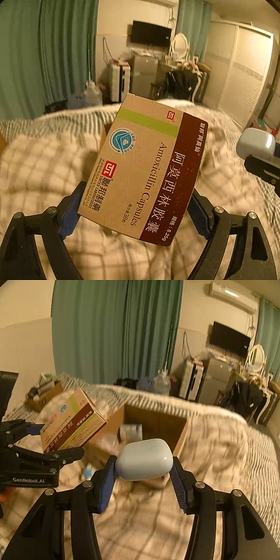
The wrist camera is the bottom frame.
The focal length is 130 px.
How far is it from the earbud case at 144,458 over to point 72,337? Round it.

1.36m

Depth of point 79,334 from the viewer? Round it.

1.05m

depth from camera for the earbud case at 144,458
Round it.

0.10m

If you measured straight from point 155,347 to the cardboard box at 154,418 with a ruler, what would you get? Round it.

2.11m

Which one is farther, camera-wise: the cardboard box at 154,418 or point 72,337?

Point 72,337

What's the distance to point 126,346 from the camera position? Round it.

2.13m

